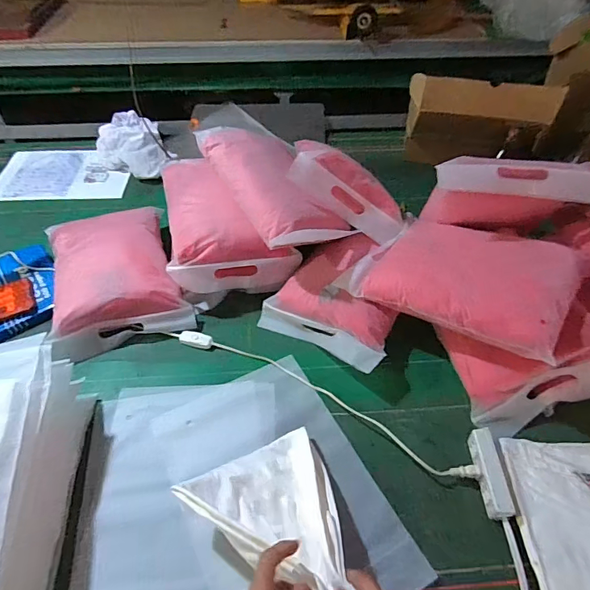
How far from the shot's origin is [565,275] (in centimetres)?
60.4

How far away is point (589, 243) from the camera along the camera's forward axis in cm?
67.0

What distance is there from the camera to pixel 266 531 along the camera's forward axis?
0.526 m

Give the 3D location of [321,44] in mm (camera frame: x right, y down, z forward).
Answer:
(112, -1061, 1790)

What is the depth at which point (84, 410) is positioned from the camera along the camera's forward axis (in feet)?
2.098

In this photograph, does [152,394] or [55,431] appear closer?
[55,431]

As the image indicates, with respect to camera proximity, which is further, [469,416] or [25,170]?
[25,170]

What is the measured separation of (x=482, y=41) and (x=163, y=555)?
2006 millimetres

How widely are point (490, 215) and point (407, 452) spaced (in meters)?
0.443

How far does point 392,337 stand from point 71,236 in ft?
2.129

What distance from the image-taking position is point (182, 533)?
548 millimetres

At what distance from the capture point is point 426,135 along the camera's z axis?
0.930 metres

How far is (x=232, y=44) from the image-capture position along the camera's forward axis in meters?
1.897

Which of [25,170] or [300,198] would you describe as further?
[25,170]

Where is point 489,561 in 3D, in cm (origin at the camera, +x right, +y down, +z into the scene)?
(24.6, 33.8, 53.6)

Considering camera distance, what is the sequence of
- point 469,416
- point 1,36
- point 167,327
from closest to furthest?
point 469,416 < point 167,327 < point 1,36

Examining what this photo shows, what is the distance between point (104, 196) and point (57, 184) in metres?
0.137

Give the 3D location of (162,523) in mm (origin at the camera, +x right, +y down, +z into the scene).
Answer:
(-173, 299, 555)

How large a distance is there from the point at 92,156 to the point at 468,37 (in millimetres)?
1557

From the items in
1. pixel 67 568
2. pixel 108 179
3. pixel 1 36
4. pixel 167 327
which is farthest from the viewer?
pixel 1 36

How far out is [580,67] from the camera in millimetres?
1102

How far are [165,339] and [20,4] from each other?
5.915 ft

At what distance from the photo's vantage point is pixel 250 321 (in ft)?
2.555
